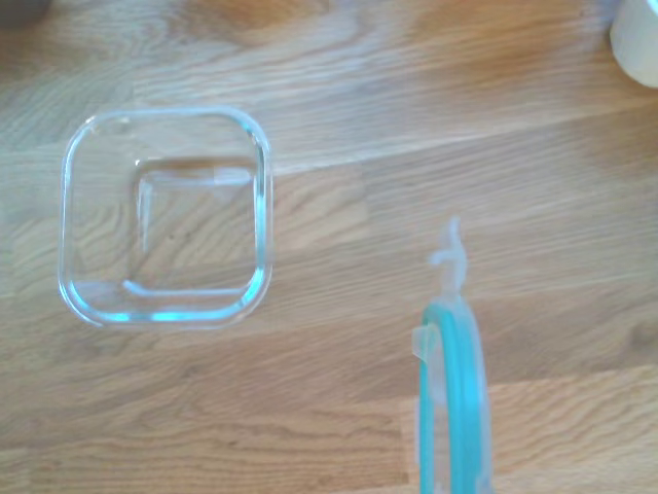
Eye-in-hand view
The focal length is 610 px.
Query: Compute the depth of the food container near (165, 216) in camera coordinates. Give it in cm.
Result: around 42.2 cm
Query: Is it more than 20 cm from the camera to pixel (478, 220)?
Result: yep
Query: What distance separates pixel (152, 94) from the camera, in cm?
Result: around 43.4 cm
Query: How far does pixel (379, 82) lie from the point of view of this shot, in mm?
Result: around 412 mm
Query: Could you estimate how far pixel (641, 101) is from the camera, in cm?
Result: around 38.7 cm
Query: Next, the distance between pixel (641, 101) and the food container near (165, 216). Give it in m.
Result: around 0.317 m
